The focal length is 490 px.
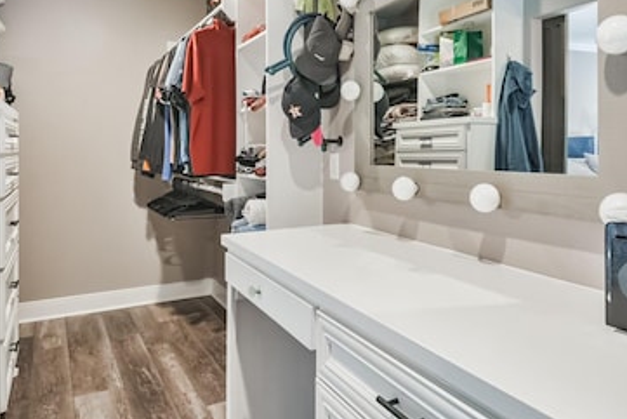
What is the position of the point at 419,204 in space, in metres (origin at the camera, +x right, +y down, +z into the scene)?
(0.37, -0.03, 1.70)

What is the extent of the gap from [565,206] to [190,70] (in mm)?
1986

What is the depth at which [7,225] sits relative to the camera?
2239 mm

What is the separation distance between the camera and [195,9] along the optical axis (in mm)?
3713

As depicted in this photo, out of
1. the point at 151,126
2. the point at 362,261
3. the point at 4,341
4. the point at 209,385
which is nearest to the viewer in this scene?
the point at 362,261

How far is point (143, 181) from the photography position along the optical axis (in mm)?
3722

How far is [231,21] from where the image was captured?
8.54 ft

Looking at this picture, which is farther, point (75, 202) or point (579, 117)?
point (75, 202)

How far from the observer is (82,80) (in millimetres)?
3421

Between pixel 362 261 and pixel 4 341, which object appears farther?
pixel 4 341

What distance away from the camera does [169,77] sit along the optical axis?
2707mm

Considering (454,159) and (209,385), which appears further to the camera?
(209,385)

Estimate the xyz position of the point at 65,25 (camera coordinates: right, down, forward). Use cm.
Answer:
(-173, -129, 331)

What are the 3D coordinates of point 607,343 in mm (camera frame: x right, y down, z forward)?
(487, 217, 832)

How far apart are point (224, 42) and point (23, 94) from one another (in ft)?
5.38

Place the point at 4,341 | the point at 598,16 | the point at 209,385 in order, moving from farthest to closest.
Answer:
1. the point at 209,385
2. the point at 4,341
3. the point at 598,16

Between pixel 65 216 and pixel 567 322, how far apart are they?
337cm

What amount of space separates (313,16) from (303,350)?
1.35 m

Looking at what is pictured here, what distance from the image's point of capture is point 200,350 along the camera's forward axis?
2962 millimetres

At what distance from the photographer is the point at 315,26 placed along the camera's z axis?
6.35 feet

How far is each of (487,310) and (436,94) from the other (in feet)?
2.62

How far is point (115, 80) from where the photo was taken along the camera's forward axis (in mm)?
3523

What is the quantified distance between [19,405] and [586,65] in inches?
103
